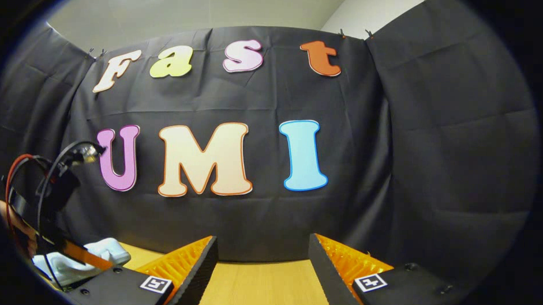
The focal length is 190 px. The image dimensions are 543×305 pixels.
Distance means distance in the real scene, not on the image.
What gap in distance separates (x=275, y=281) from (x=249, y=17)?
9.333 feet

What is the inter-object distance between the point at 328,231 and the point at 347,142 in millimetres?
442

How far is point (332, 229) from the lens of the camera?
69.1 centimetres

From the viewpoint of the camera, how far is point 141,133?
64.4cm

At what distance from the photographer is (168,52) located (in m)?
0.756

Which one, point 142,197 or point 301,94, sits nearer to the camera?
point 142,197

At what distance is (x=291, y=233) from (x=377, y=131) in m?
0.690

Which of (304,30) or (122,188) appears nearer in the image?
(122,188)

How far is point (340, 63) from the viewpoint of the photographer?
871 millimetres

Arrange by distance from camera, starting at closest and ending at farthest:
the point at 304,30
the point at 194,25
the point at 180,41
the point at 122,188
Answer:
the point at 122,188 → the point at 180,41 → the point at 304,30 → the point at 194,25

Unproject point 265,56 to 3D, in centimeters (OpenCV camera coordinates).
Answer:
(-2.5, -54.5, 81.6)

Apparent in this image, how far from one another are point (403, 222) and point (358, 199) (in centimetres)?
31.2

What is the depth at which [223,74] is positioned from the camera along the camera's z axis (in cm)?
77.2

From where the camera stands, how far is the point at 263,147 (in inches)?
28.06

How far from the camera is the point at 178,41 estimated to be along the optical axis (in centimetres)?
78.2

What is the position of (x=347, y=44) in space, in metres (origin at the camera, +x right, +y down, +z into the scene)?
(0.488, -0.777, 0.915)

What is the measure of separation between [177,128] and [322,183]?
2.070ft

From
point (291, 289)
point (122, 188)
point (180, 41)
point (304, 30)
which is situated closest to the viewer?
point (291, 289)

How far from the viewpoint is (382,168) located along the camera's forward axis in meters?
0.791

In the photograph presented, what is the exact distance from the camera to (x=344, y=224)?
71.9 centimetres

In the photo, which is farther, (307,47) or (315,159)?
(307,47)

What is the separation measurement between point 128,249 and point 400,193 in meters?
1.366

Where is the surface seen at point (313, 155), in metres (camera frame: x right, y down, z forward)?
(0.166, 0.015, 0.728)
